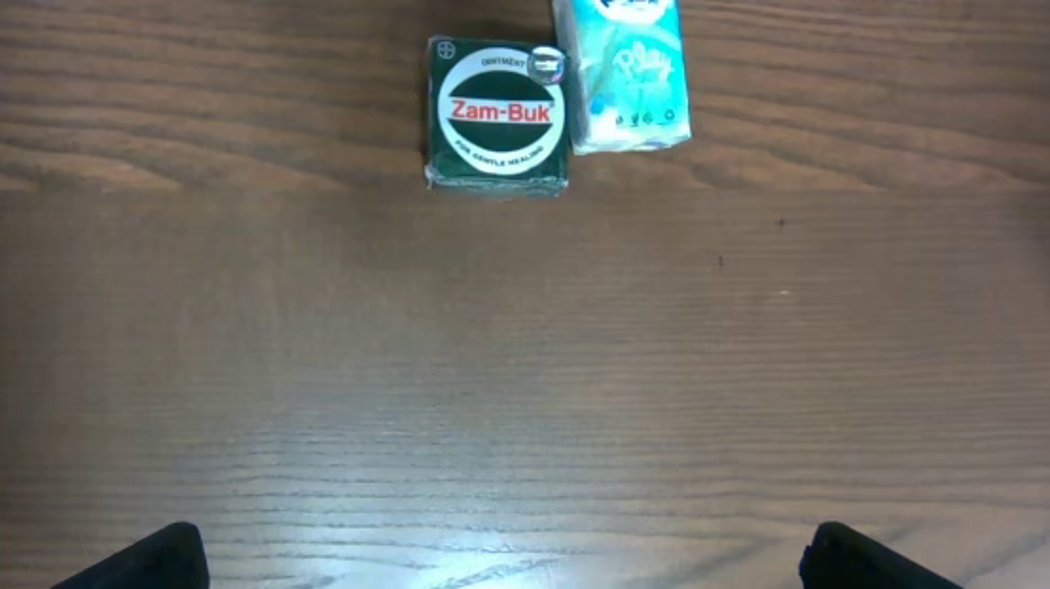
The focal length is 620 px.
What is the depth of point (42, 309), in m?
0.272
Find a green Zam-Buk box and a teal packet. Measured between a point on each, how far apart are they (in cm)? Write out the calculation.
Green Zam-Buk box: at (499, 122), depth ≈ 27.0 cm
Teal packet: at (620, 35), depth ≈ 26.7 cm
Gap in the image plane ≈ 6.5 cm
Depth gap = 27.0 − 26.7 = 0.3 cm
Total distance = √(gap in the image plane² + depth gap²) = √(6.5² + 0.3²) = 6.5 cm
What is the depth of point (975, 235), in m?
0.326
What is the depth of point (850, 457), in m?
0.321
